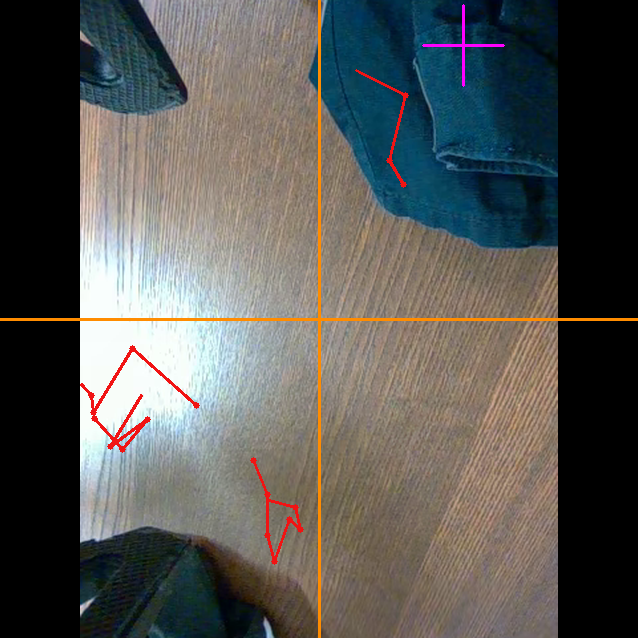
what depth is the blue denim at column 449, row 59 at about 124 mm
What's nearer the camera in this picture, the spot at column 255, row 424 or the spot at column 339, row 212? the spot at column 339, row 212
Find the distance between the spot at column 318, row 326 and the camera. about 271 mm
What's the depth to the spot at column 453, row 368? about 256 mm
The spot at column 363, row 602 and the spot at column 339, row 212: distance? about 290 mm
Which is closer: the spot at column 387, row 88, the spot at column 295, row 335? the spot at column 387, row 88
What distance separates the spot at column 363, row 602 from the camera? about 325 mm
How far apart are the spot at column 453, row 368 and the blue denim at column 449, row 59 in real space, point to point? about 174 mm
